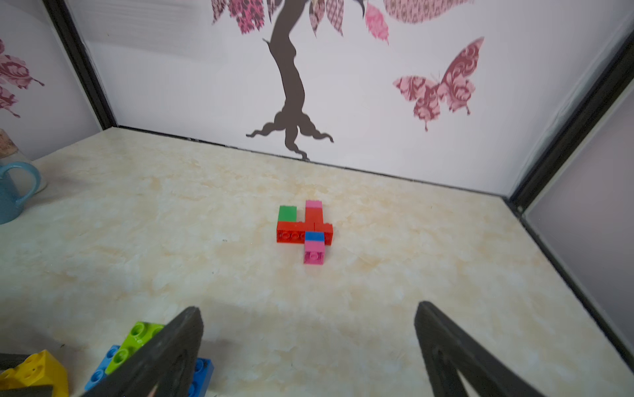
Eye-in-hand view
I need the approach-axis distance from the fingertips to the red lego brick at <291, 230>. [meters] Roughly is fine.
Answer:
about 0.24 m
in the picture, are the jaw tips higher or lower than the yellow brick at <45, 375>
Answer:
higher
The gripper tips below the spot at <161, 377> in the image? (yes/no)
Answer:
no
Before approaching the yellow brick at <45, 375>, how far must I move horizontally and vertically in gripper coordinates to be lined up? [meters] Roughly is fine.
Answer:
left: 0.24 m; down: 0.15 m
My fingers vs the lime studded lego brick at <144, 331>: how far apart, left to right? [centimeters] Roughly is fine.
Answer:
left: 13 cm
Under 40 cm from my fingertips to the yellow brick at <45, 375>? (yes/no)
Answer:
yes
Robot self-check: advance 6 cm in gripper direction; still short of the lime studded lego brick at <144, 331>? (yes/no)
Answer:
no
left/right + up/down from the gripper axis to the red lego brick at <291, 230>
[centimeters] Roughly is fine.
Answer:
left: 3 cm; down: 13 cm
